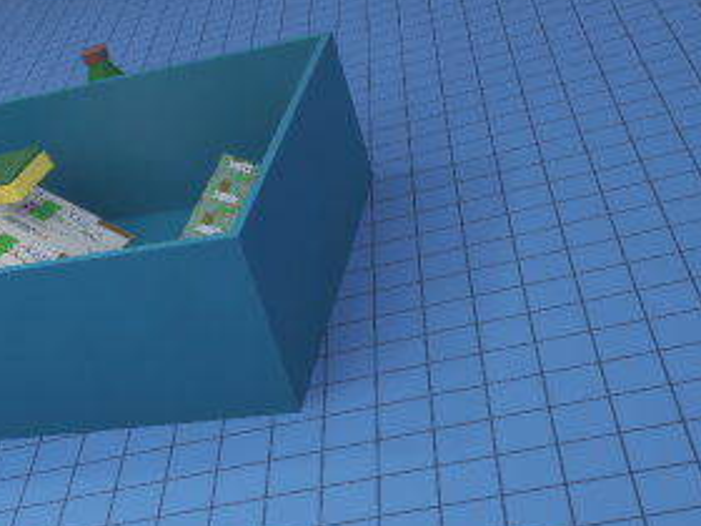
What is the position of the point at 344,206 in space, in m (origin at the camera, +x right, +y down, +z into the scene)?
(-0.008, -0.055, 1.261)

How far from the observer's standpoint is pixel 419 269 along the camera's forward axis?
3.938ft

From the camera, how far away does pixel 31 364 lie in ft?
3.543

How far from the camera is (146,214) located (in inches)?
57.17

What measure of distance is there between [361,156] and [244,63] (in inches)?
6.11

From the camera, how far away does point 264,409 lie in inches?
41.80

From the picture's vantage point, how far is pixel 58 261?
102.0 cm

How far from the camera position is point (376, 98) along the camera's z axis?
5.127ft

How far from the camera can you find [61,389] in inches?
42.89

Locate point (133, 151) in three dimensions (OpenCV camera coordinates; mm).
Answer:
(-240, -123, 1410)

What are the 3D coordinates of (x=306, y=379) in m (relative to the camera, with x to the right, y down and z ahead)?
(-0.038, 0.097, 1.083)

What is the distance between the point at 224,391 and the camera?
1.059 m

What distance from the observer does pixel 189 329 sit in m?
1.030
